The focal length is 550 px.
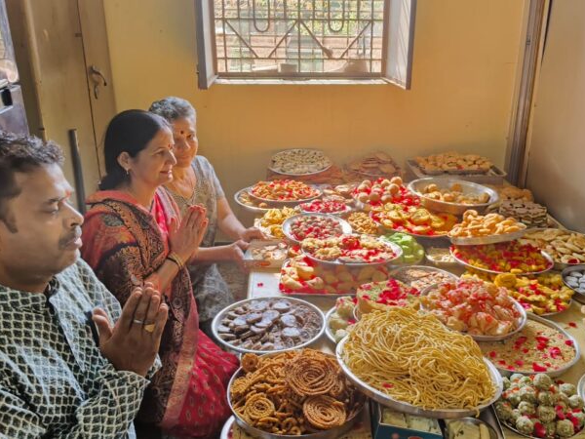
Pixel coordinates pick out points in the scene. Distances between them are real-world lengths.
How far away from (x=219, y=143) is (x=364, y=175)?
138cm

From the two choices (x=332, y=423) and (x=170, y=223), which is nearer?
(x=332, y=423)

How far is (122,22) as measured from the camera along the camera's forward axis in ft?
15.5

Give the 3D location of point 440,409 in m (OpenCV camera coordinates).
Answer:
(0.51, 0.65, 1.86)

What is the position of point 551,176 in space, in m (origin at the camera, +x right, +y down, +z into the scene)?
(2.11, -0.35, 4.36)

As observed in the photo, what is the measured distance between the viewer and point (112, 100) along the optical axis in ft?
16.0

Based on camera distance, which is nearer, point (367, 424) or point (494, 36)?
point (367, 424)

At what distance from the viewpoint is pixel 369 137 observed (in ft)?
16.9

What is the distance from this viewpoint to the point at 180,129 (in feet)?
11.2

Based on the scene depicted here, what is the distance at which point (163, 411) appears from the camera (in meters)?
2.54

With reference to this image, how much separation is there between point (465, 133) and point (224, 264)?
8.46ft

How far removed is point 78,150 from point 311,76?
7.08 ft

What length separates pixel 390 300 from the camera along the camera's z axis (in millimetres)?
2697

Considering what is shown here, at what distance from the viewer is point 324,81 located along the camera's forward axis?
16.2 ft

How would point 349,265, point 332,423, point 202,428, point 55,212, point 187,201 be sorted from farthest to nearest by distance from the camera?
point 187,201 > point 349,265 > point 202,428 > point 332,423 > point 55,212

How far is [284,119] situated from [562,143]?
2376 millimetres

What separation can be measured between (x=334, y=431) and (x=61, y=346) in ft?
3.26

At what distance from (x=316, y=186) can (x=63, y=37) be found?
7.00ft

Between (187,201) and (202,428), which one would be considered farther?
(187,201)

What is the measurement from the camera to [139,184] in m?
2.77

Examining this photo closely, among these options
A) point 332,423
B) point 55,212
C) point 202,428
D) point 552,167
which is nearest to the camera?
point 55,212

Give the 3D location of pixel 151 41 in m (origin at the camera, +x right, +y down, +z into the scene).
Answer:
(-1.21, -1.53, 4.80)

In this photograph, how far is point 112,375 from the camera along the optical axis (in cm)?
180
